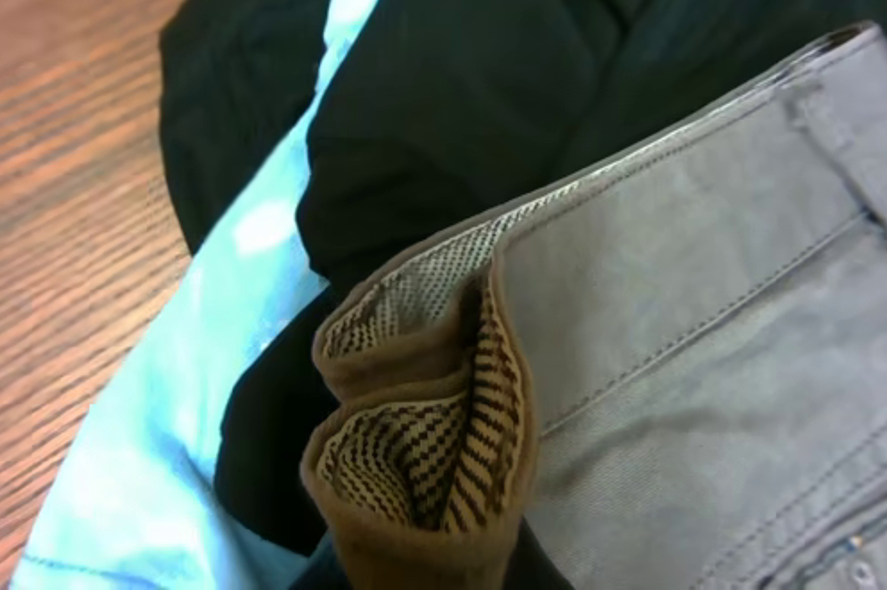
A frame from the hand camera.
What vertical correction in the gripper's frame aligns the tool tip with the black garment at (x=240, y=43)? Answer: up by 6.0 cm
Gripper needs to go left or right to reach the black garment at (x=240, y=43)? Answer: left
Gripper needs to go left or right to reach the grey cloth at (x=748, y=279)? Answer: right
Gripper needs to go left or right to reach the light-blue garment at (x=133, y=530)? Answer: left
